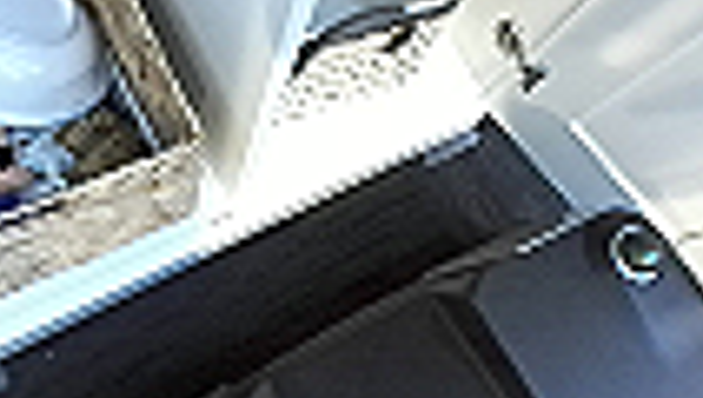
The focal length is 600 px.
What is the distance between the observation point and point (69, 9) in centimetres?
57.0

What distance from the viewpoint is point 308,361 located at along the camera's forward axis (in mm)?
533

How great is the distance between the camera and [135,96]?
2.006 ft

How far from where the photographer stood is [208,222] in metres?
0.688

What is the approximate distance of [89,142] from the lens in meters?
0.611

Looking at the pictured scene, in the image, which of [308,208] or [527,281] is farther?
[308,208]

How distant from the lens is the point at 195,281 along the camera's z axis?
0.736 metres

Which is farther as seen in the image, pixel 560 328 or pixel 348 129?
pixel 348 129

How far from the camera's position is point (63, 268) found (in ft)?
1.943

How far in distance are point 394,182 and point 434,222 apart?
81 millimetres

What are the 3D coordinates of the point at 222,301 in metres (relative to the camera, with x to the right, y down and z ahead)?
(-0.161, 0.128, 0.738)

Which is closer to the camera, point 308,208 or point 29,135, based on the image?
point 29,135

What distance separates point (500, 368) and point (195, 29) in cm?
39.7

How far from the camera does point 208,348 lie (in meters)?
0.716

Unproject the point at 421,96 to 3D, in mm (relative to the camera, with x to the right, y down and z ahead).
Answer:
(97, -144, 834)

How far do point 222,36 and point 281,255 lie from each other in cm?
37.7

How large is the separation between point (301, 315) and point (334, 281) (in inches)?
2.48
